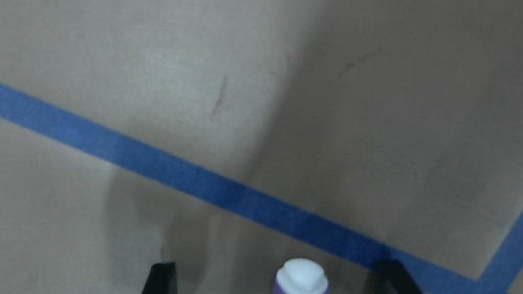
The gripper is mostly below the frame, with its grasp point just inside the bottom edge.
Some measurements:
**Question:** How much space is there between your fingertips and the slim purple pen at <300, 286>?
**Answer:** 21 mm.

